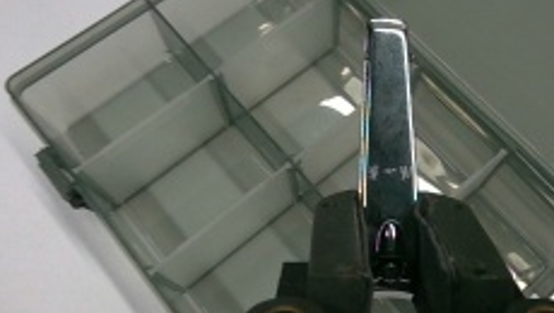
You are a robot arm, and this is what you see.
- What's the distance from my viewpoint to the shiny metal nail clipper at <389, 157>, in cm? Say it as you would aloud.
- nine centimetres
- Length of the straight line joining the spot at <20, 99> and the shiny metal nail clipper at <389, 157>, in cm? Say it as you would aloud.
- seventeen centimetres
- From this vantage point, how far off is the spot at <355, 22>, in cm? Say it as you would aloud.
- twenty-four centimetres
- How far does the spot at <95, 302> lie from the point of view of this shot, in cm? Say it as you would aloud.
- twenty-two centimetres
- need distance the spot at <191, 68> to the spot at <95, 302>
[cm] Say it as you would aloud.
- eleven centimetres
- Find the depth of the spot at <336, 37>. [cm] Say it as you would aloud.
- twenty-five centimetres
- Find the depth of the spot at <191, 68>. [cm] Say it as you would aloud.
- twenty-four centimetres
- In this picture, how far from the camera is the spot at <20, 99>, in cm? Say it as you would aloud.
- twenty-two centimetres
